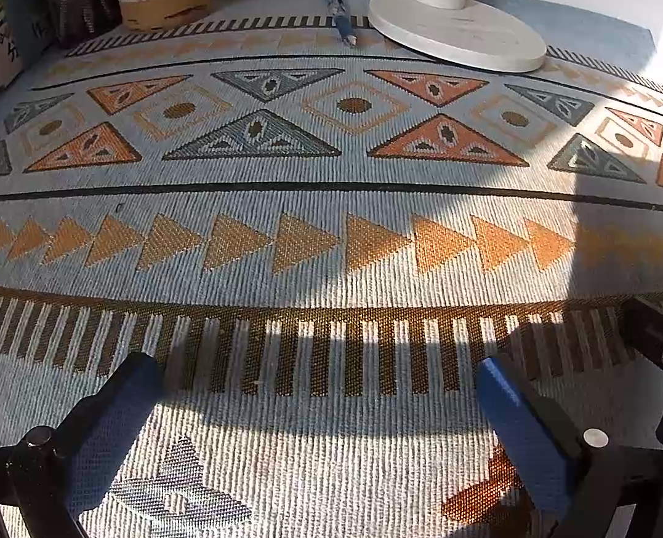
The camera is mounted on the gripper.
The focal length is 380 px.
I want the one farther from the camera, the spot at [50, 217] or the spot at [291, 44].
Farther: the spot at [291, 44]

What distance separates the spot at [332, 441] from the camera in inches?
Maybe 4.1in.

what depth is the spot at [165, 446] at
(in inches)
The camera is 3.9in from the spot at [165, 446].

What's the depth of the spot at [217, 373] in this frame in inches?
Looks like 4.5in.

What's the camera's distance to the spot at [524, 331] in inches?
Its depth is about 4.9in.

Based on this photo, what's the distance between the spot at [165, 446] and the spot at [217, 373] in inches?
1.2in or so.

